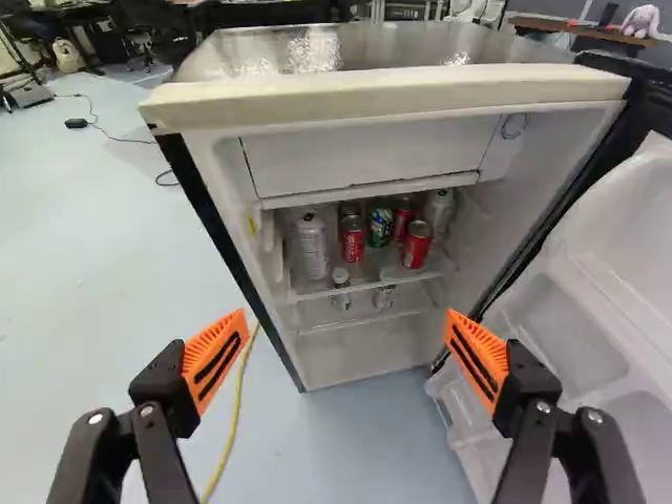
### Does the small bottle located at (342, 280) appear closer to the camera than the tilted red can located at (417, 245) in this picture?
no

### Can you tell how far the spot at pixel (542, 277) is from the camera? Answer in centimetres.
32.4 cm

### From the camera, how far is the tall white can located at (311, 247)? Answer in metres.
0.479 m

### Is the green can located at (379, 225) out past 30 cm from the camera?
yes

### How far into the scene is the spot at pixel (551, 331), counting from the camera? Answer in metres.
0.355 m

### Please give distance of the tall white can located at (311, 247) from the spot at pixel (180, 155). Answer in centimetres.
28.8 cm

